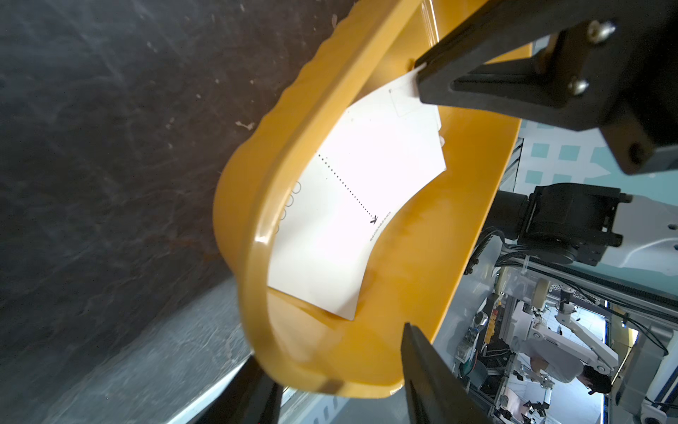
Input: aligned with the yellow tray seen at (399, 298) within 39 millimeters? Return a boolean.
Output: false
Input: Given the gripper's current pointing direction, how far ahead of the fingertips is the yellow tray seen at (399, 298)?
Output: 58 millimeters
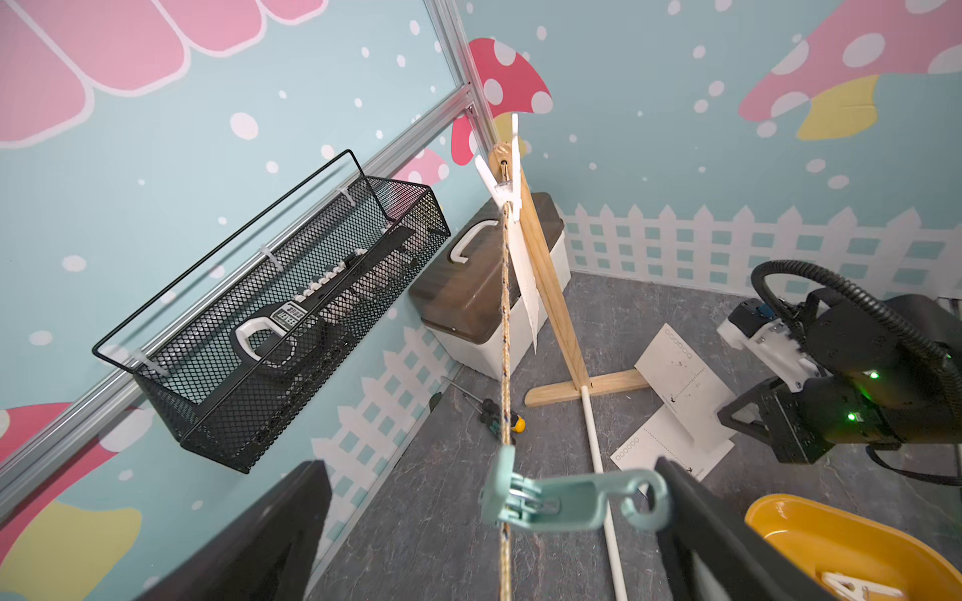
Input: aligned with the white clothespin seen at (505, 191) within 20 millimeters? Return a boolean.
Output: false
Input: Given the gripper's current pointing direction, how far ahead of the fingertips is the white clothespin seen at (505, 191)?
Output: 203 millimeters
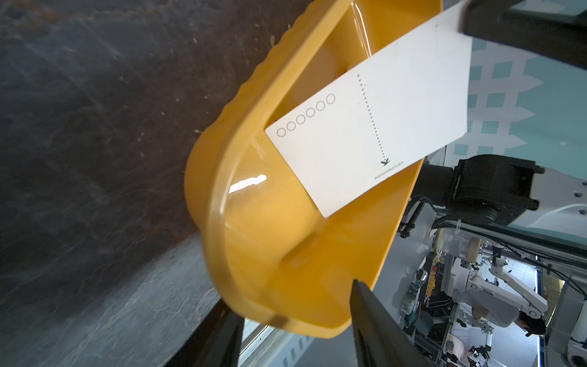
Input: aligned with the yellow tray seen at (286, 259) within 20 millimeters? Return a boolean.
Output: false
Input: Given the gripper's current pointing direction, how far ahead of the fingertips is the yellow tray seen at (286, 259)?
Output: 60 millimeters
